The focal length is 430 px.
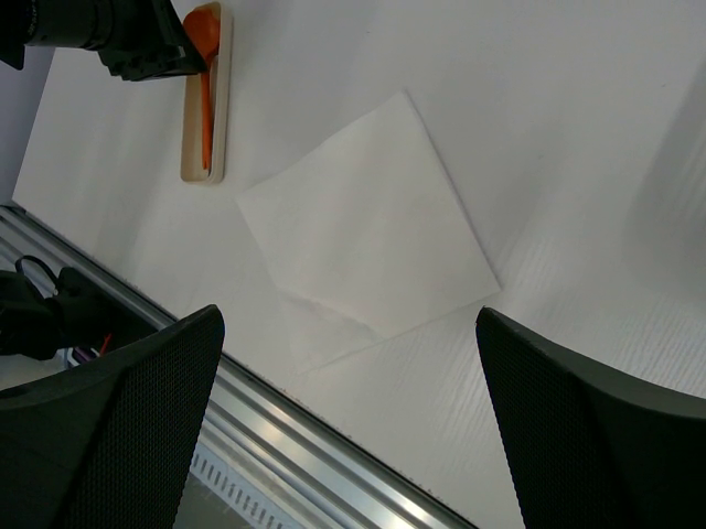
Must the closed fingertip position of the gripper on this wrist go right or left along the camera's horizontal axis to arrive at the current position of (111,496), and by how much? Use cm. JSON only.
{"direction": "left", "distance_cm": 4.4}

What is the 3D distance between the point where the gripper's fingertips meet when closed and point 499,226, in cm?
23.9

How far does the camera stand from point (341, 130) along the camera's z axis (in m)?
0.416

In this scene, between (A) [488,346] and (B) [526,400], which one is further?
(A) [488,346]

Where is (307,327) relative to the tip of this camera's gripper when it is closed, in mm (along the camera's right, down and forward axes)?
(-44, 45, 275)

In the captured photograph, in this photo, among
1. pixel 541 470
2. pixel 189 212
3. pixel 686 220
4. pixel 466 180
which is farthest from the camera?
pixel 189 212

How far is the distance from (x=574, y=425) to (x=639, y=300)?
0.276 metres

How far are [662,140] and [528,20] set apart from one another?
141mm

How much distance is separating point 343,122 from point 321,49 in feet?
0.276

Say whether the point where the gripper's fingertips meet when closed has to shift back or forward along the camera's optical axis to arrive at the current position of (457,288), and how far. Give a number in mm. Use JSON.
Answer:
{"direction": "forward", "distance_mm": 213}

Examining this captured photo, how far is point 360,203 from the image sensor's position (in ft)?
1.325

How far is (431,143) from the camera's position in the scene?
0.377 meters

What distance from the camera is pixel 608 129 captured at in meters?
0.319

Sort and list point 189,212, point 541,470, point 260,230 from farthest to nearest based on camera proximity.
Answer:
point 189,212 → point 260,230 → point 541,470

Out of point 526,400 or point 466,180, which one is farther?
point 466,180

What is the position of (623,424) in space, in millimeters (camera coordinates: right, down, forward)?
(43, 26, 68)

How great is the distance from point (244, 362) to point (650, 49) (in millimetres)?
447

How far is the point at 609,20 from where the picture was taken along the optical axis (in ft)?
1.056

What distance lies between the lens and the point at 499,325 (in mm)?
128

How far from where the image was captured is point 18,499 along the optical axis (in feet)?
0.207

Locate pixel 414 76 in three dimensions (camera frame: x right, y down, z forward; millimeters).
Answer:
(54, -169, 387)

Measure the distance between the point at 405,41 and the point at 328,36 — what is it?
8.4 cm

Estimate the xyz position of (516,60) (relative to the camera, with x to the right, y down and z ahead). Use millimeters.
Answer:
(132, -167, 350)

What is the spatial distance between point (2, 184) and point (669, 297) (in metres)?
0.872

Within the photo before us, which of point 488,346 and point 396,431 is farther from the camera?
point 396,431

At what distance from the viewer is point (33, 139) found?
644 mm

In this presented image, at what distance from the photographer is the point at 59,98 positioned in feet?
2.031
